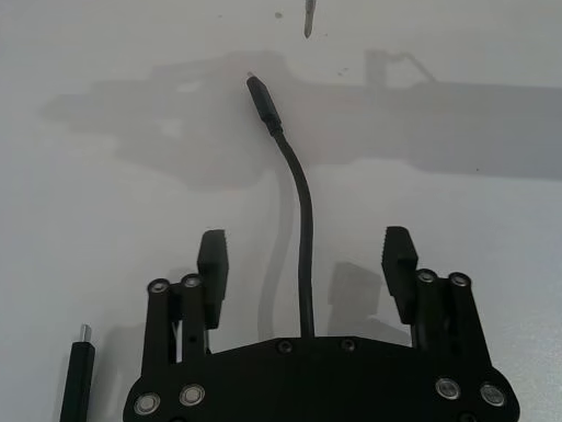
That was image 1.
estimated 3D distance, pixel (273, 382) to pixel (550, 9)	30.5 centimeters.
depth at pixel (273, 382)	10.5 centimeters.
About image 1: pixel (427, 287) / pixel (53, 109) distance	23.7 centimeters.
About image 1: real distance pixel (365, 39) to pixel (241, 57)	8.0 centimeters.
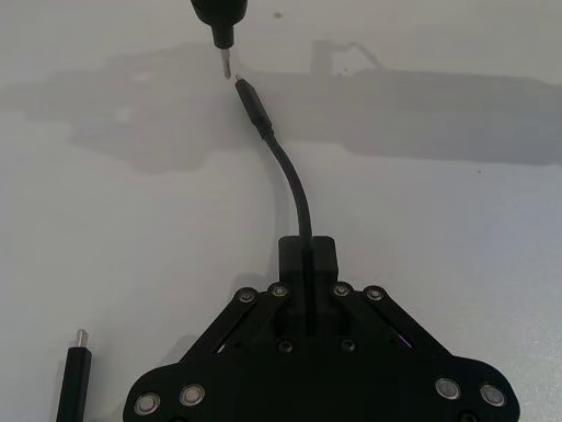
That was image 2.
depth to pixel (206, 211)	21.4 centimeters.
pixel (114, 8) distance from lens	31.0 centimeters.
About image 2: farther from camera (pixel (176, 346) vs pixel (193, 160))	Pixel (193, 160).
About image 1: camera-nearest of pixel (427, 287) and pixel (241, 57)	Pixel (427, 287).
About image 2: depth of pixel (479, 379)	10.4 centimeters.
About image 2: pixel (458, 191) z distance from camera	20.7 centimeters.
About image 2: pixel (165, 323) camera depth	18.9 centimeters.
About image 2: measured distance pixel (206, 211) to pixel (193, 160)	3.4 centimeters.
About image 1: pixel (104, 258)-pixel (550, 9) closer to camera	Pixel (104, 258).
